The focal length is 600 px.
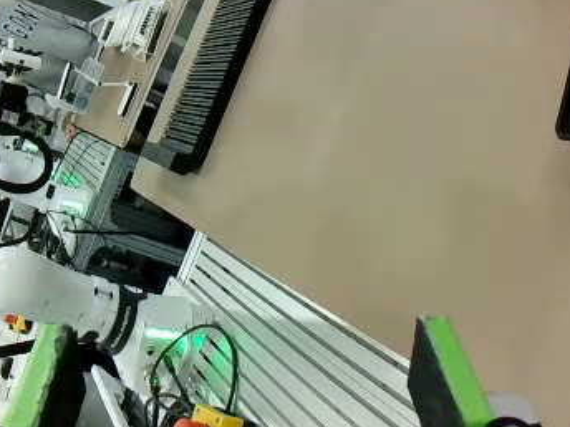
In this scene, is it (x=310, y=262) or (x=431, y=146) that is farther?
(x=310, y=262)

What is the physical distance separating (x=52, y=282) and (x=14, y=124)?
28.8cm

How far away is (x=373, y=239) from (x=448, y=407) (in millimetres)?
439

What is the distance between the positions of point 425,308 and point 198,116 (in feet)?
1.913

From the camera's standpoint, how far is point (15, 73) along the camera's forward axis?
999mm

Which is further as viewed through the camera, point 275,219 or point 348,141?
point 275,219

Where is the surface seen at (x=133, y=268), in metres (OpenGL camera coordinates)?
(-0.583, -0.220, -2.255)

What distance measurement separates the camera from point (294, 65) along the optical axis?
0.782m

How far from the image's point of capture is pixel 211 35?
1.031 meters

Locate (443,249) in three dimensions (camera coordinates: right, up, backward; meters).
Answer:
(0.128, -0.030, -0.473)

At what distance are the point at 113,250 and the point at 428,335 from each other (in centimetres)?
211.4

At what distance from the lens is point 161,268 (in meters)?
2.300

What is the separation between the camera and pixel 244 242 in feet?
2.416

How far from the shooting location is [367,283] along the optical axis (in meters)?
0.533

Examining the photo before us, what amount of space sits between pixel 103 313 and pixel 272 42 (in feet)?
1.765

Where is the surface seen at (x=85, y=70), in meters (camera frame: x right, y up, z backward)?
(-1.010, 0.723, -2.848)

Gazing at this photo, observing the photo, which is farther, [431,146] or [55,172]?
[55,172]

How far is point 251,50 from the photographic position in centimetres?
91.4

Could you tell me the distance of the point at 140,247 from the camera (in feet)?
7.018

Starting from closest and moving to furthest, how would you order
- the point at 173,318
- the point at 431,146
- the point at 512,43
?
the point at 512,43 < the point at 431,146 < the point at 173,318

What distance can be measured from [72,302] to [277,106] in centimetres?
48.6

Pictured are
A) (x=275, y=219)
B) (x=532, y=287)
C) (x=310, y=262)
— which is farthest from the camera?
(x=275, y=219)

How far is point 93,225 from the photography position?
6.665 ft
